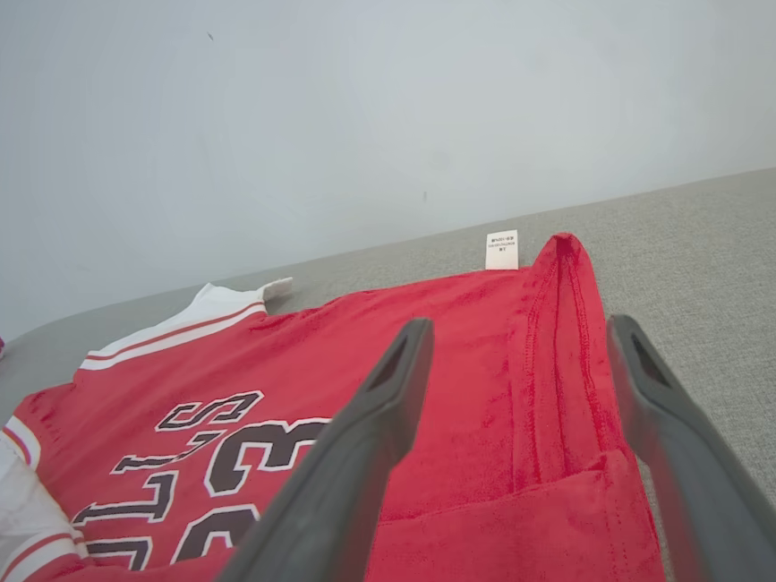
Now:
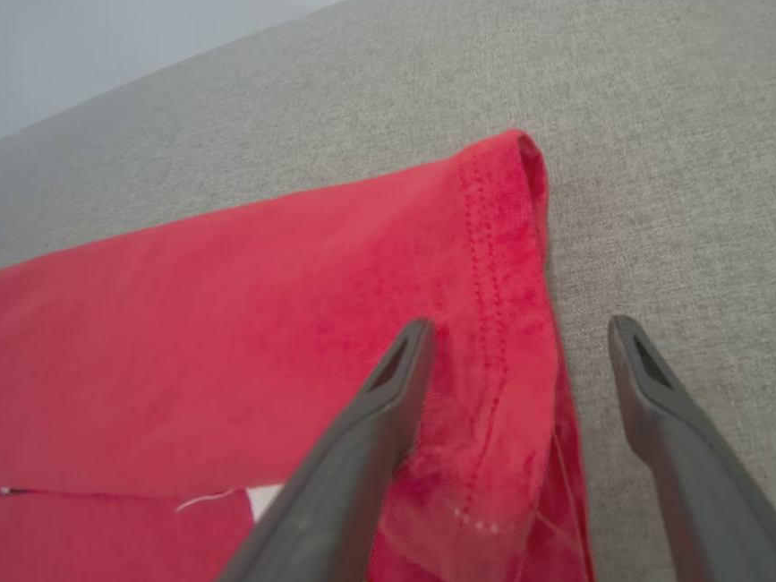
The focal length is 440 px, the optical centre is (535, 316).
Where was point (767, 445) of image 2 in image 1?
hidden
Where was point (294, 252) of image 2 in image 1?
[451, 397]
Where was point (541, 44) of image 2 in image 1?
[601, 280]
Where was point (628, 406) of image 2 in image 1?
on the gripper
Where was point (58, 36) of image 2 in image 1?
[212, 225]
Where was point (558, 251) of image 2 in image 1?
hidden
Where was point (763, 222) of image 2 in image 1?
[749, 394]
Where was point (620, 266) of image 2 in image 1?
hidden
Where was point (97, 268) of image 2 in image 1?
[295, 399]
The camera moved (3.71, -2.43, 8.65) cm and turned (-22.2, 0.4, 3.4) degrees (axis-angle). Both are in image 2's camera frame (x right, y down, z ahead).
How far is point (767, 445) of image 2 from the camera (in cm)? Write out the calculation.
In image 1: hidden, so can't triangulate
Estimated depth ≈ 10.1 cm
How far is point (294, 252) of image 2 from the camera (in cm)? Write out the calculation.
In image 1: (451, 397)
Lens distortion: small
Corrected for the turn = (451, 397) rotated by (22.2, -0.4, -3.4) degrees = (447, 229)
Parallax in x = 447 - 294 = 153 px
Pixels from centre = 447 - 535 = -88 px
Depth = (focal length * move right - pixels from centre * move ahead) / parallax = (440 * 3.71 - (-88) * 8.65) / 153 = (1632.4 - (-761.2)) / 153 = 2393.6 / 153 = 15.6 cm
